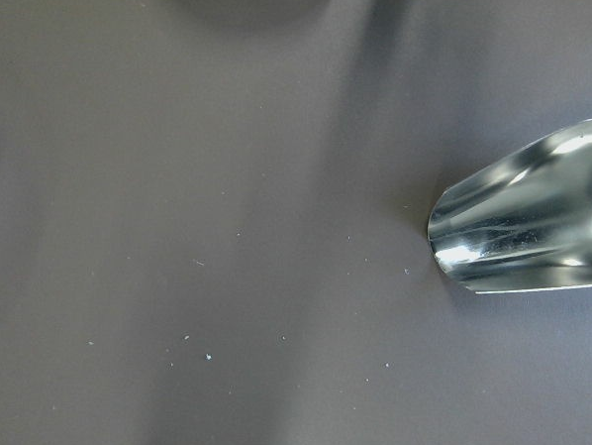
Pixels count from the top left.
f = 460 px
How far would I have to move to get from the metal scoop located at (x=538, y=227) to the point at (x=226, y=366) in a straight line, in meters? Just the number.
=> 0.222
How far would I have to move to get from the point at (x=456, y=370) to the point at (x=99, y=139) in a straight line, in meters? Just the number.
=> 0.291
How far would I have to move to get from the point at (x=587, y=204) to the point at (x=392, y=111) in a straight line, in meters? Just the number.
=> 0.137
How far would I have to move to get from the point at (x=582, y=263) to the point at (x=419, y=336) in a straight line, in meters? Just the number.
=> 0.112
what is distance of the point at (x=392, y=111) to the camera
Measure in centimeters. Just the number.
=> 31.8
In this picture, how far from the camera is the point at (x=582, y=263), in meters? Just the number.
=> 0.285
